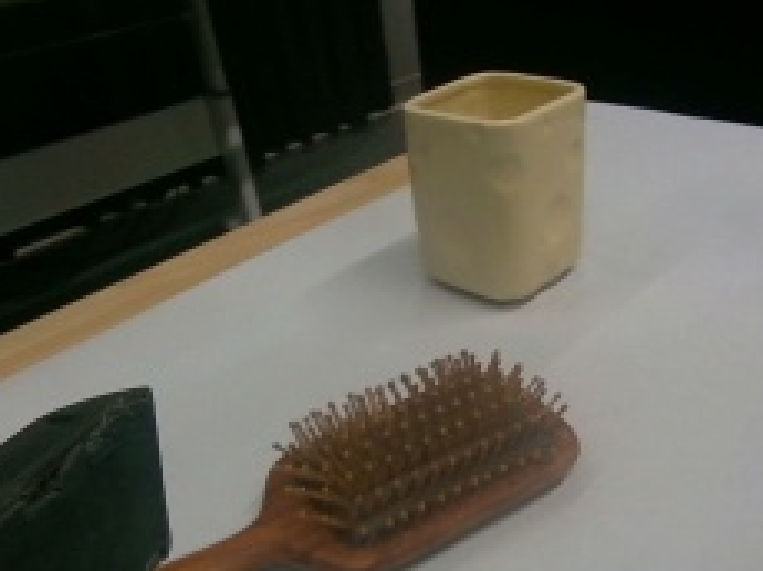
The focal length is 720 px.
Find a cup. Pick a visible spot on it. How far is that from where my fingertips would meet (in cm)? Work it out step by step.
Where the fingertips would meet: at (512, 440), depth ~ 11.4 cm
Cup: at (499, 184), depth ~ 38.4 cm
Forward = object depth - fingertip depth = 38.4 - 11.4 = 27.0 cm
Right of the fingertips ~ 1.6 cm
Down from the fingertips ~ -11.9 cm
Total distance = sqrt(forward**2 + right**2 + down**2) = sqrt(27.0**2 + 1.6**2 + (-11.9)**2) = 29.5 cm
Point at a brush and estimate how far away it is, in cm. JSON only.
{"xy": [413, 469], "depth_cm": 29.1}
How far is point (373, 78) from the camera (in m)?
2.700
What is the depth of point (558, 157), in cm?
39.6
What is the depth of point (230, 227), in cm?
209.5
